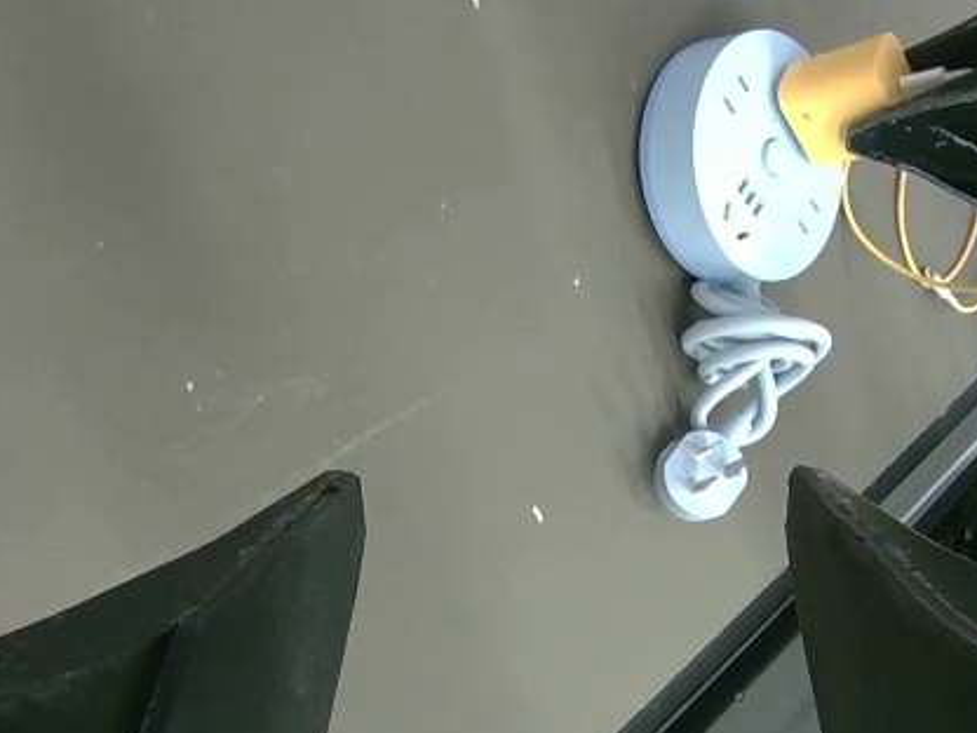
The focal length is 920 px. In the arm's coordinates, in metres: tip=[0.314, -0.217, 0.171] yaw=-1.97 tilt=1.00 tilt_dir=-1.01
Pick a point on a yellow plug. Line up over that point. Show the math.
Yellow plug: pixel (827, 90)
Spot straight below the gripper: (224, 401)
Error right in the picture ~ 0.215 m
Error up in the picture ~ 0.106 m
Picture right, in the arm's axes = (cos(yaw), sin(yaw)) = (cos(-1.97), sin(-1.97)) = (-0.389, -0.921)
Picture up, in the arm's axes = (-sin(yaw), cos(yaw)) = (0.921, -0.389)
Move = error right * picture right + error up * picture up = 0.215 * (-0.389, -0.921) + 0.106 * (0.921, -0.389) = (0.014, -0.239) m
New position = tip + move = (0.314, -0.217) + (0.014, -0.239) = (0.328, -0.456) m
Length of the move = sqrt(0.014**2 + (-0.239)**2) = 0.239 m
Already lined up (within 0.02 m)? 0.239 >= 0.02, so no
